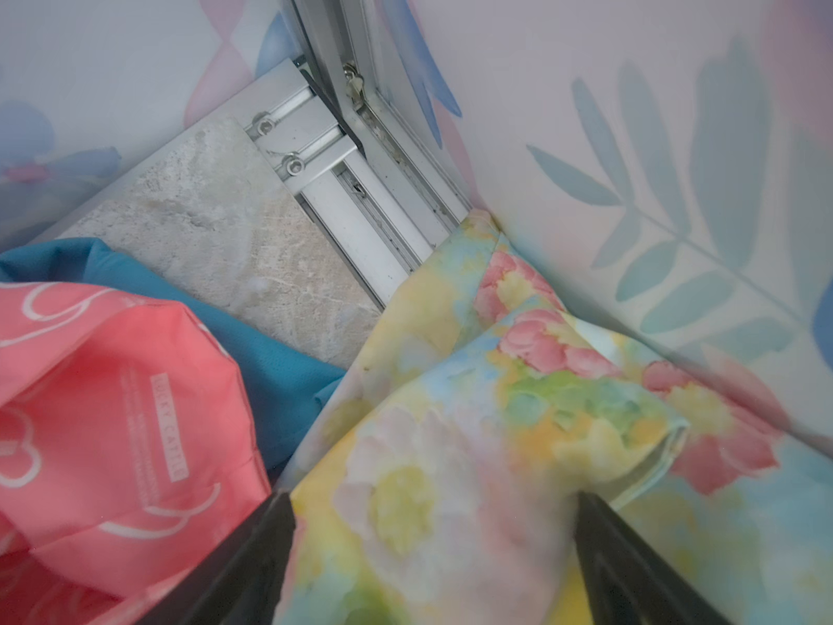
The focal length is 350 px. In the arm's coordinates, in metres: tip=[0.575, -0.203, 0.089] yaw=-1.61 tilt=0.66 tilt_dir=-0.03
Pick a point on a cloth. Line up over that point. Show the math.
Cloth: pixel (290, 383)
Spot straight below the gripper: (429, 499)
Gap right in the picture ≈ -0.062 m
Gap up in the picture ≈ 0.033 m
Picture right, in the arm's axes = (cos(yaw), sin(yaw)) = (cos(-1.61), sin(-1.61)) = (-0.039, -0.999)
Picture up, in the arm's axes = (-sin(yaw), cos(yaw)) = (0.999, -0.039)
Move = gap right × picture right + gap up × picture up = -0.062 × (-0.039, -0.999) + 0.033 × (0.999, -0.039) = (0.035, 0.061) m
Target = tip + move = (0.575, -0.203) + (0.035, 0.061) = (0.610, -0.142) m
Length of the move = √(0.035² + 0.061²) = 0.070 m
Lined up already (within 0.02 m)? 0.070 ≥ 0.02, so no
